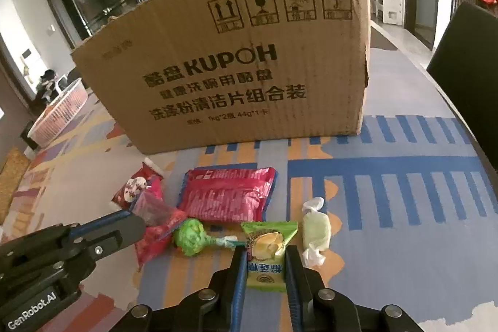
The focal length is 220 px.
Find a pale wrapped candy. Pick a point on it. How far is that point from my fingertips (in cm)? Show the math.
Where the fingertips would meet: at (267, 253), depth ≈ 12.9 cm
Pale wrapped candy: at (315, 230), depth ≈ 13.5 cm
Ahead = object depth - fingertip depth = 13.5 - 12.9 = 0.6 cm
Right of the fingertips ≈ 3.0 cm
Down from the fingertips ≈ -1.2 cm
Total distance = √(ahead² + right² + down²) = √(0.6² + 3.0² + (-1.2)²) = 3.3 cm
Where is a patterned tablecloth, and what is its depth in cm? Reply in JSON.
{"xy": [426, 250], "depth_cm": 12.0}
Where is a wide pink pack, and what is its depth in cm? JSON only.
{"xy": [230, 194], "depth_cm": 15.8}
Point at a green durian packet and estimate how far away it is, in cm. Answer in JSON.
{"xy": [267, 257], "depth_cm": 11.5}
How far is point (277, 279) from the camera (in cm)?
11.6
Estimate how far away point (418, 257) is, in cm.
11.9
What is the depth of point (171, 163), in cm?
21.3
